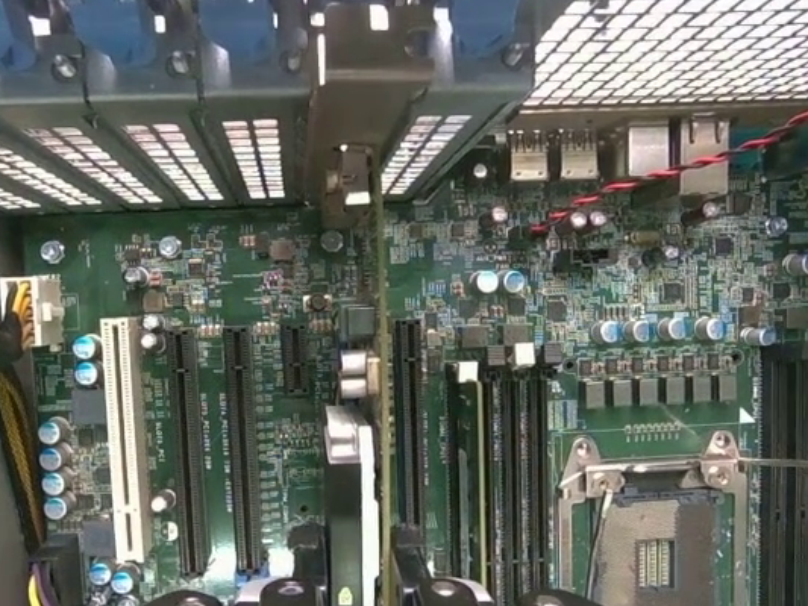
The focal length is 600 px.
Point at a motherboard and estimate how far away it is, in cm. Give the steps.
Position in the image: (566, 384)
Edge pixels: (40, 415), (760, 415)
Span in the image = 760 - 40 = 720 px
Physical span ≈ 27.5 cm
Depth = focal length × physical span / span in the image = 600 × 27.5 / 720 = 22.9 cm
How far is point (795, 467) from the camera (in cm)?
22.5
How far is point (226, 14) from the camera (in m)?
0.095
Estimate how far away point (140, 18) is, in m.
0.095
